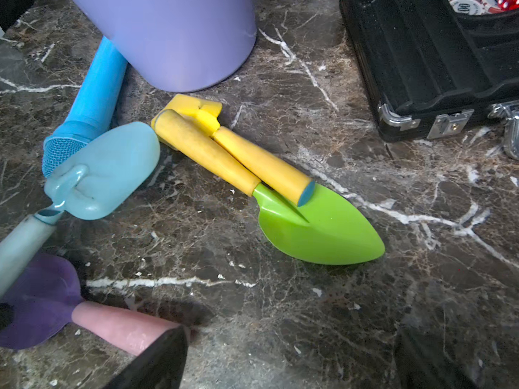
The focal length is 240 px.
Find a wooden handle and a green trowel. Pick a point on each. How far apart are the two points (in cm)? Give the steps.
Wooden handle: pixel (174, 127), depth ≈ 21.8 cm
Green trowel: pixel (322, 232), depth ≈ 19.3 cm
Gap in the image plane ≈ 15.9 cm
Depth gap = 21.8 - 19.3 = 2.5 cm
Straight-line distance = √(gap in the image plane² + depth gap²) = √(15.9² + 2.5²) = 16.1 cm
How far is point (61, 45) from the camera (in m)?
0.369
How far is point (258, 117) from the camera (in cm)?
26.0
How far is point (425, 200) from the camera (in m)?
0.201
